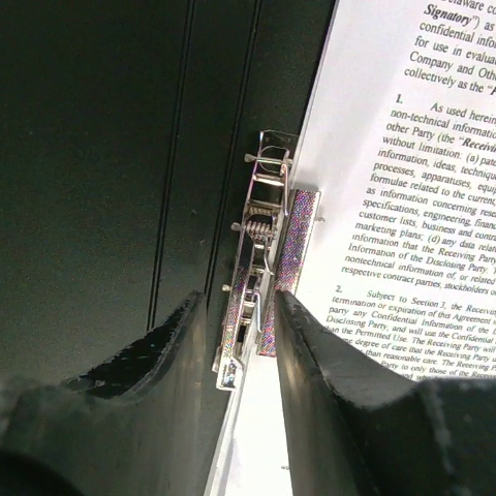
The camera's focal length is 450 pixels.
The TCP must translate sideways to align with the metal clip mechanism at (266, 212), by 9 mm to the right.
From the look of it, the metal clip mechanism at (266, 212) is 160 mm from the camera.
